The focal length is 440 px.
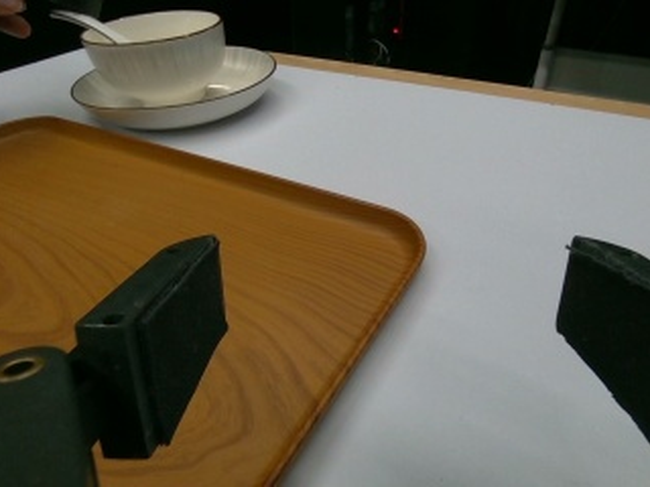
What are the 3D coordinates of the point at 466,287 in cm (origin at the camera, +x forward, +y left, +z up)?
(22.8, -7.4, -2.3)

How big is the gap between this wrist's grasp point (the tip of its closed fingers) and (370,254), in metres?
0.138

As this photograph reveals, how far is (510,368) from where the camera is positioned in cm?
18.9

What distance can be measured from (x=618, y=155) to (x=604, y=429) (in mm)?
243

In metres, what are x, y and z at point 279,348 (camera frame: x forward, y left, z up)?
(0.203, 0.021, -0.048)

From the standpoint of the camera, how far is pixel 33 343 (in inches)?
8.46

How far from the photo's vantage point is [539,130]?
0.358 meters

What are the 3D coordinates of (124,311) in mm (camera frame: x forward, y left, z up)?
(67, 30, -10)

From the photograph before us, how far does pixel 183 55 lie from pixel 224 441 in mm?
328

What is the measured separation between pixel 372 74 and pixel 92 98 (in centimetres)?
27.5

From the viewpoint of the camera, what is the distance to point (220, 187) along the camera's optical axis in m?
0.310

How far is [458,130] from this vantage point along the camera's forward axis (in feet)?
1.194

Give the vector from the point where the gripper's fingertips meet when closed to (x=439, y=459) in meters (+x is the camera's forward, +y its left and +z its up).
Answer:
(0.050, -0.027, -0.074)

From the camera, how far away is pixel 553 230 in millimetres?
260

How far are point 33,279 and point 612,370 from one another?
0.272 m

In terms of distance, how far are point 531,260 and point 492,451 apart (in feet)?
0.382

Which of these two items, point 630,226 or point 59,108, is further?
point 59,108

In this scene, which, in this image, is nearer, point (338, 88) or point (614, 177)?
point (614, 177)

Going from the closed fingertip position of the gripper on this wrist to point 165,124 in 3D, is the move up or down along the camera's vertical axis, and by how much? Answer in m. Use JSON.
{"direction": "up", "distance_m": 0.105}

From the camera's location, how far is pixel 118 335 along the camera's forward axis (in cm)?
6.4

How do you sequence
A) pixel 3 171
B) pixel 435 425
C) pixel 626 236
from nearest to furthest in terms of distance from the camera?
pixel 435 425, pixel 626 236, pixel 3 171

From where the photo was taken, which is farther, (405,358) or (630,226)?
(630,226)

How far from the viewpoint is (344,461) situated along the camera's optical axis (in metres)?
0.163

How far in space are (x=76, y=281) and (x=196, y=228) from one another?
0.229 feet

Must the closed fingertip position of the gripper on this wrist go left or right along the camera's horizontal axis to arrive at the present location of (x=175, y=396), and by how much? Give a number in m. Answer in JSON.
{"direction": "left", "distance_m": 0.041}

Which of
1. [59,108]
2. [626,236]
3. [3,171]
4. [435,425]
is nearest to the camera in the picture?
[435,425]

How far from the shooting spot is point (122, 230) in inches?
11.01
